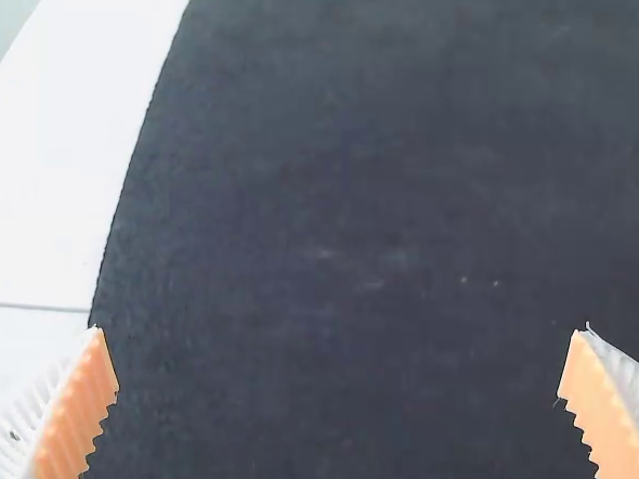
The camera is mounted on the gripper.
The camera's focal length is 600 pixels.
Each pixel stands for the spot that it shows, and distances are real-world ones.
how far the point at (333, 336) from the point at (428, 345)
0.069 m
how far the point at (194, 137) from the point at (232, 88)
0.076 m
how far the point at (591, 125) from the point at (637, 300)
0.210 m
am i right that the point at (232, 88) is further from camera than the point at (175, 24)
nope
Estimate the camera's range to the point at (194, 137).
0.541 m
Let me know the depth of the point at (428, 345).
0.418 m
Guess how far the point at (333, 336) is from the lens.
0.423 m
